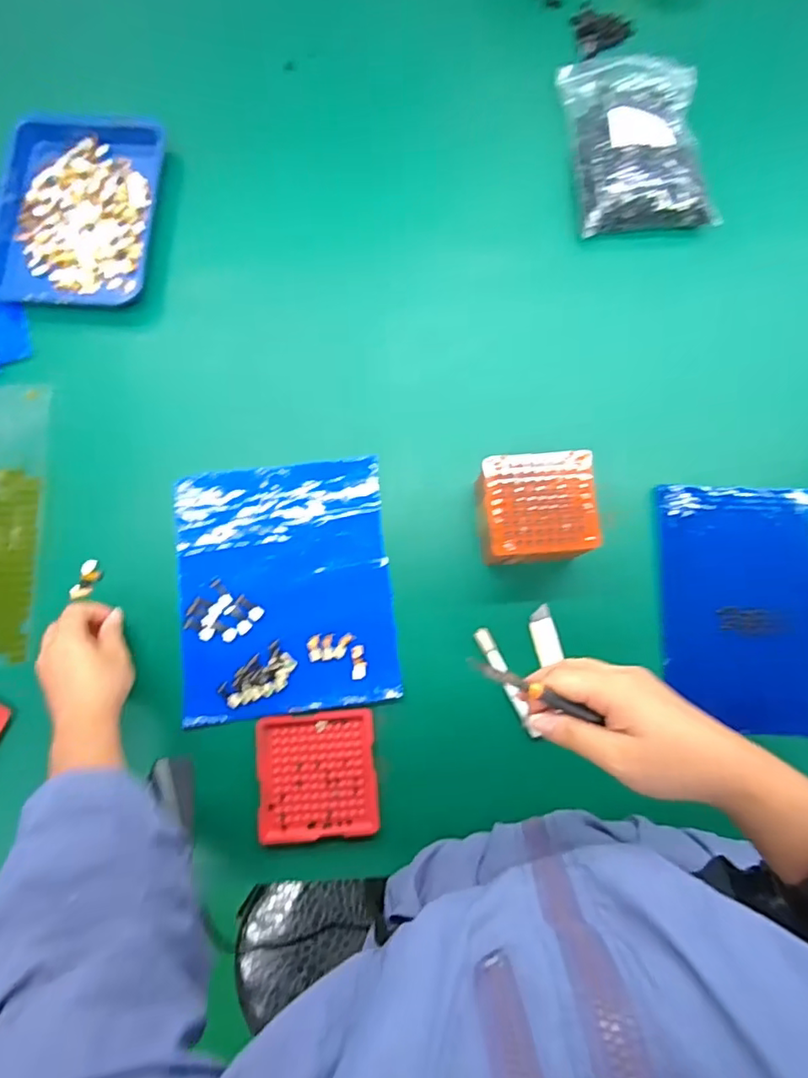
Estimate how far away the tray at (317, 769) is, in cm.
48.3
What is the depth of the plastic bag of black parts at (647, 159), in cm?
58.2
